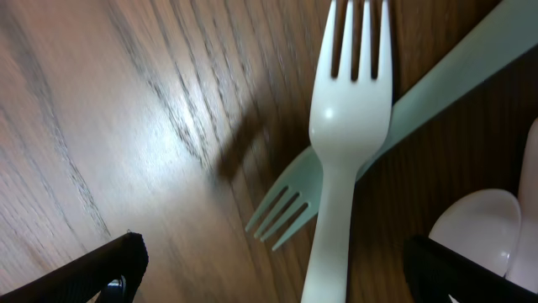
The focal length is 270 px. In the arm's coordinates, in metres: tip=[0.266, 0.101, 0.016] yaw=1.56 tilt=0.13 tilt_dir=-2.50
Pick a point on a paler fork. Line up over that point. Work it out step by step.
Paler fork: at (289, 198)
Where the gripper would land: (274, 207)
Offset right in the picture ≈ 0.007 m
Offset up in the picture ≈ 0.006 m
Picture right, in the arm's axes = (cos(yaw), sin(yaw)) = (cos(1.56), sin(1.56)) = (0.011, 1.000)
Picture up, in the arm's axes = (-sin(yaw), cos(yaw)) = (-1.000, 0.011)
Move = offset right × picture right + offset up × picture up = 0.007 × (0.011, 1.000) + 0.006 × (-1.000, 0.011) = (-0.006, 0.007) m
Goal = tip + move = (0.266, 0.101) + (-0.006, 0.007) = (0.260, 0.108) m
Length of the move = √((-0.006)² + 0.007²) = 0.009 m
Lined up already (within 0.02 m)? 0.009 < 0.02, so yes
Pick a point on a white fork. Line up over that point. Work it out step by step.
White fork: at (341, 160)
Where the gripper would land: (274, 207)
Offset right in the picture ≈ 0.026 m
Offset up in the picture ≈ 0.028 m
Picture right, in the arm's axes = (cos(yaw), sin(yaw)) = (cos(1.56), sin(1.56)) = (0.011, 1.000)
Picture up, in the arm's axes = (-sin(yaw), cos(yaw)) = (-1.000, 0.011)
Move = offset right × picture right + offset up × picture up = 0.026 × (0.011, 1.000) + 0.028 × (-1.000, 0.011) = (-0.028, 0.026) m
Goal = tip + move = (0.266, 0.101) + (-0.028, 0.026) = (0.238, 0.127) m
Length of the move = √((-0.028)² + 0.026²) = 0.038 m
Lined up already (within 0.02 m)? 0.038 ≥ 0.02, so no
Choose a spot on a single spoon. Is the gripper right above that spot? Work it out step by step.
Single spoon: at (475, 223)
Where the gripper would land: (274, 207)
Offset right in the picture ≈ 0.083 m
Offset up in the picture ≈ 0.000 m
Picture right, in the arm's axes = (cos(yaw), sin(yaw)) = (cos(1.56), sin(1.56)) = (0.011, 1.000)
Picture up, in the arm's axes = (-sin(yaw), cos(yaw)) = (-1.000, 0.011)
Move = offset right × picture right + offset up × picture up = 0.083 × (0.011, 1.000) + 0.000 × (-1.000, 0.011) = (0.001, 0.083) m
Goal = tip + move = (0.266, 0.101) + (0.001, 0.083) = (0.267, 0.184) m
Length of the move = √(0.001² + 0.083²) = 0.083 m
Lined up (within 0.02 m)? 0.083 ≥ 0.02, so no
